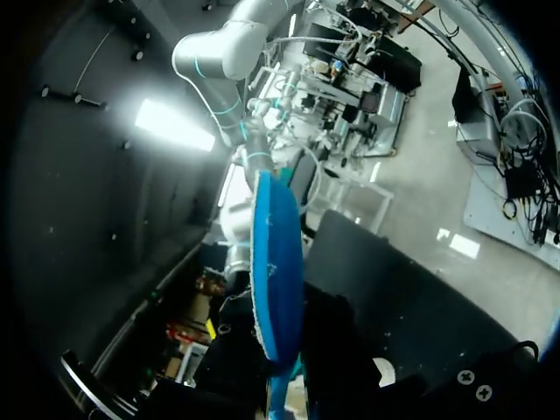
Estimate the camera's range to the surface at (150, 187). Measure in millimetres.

2609 millimetres

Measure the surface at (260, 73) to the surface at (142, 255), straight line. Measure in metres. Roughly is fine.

3.73 metres

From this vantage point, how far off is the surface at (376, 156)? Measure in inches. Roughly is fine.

70 inches

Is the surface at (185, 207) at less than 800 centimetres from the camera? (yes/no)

Yes

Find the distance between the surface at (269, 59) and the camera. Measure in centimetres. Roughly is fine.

364 centimetres

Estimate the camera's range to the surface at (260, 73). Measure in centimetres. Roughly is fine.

157 centimetres

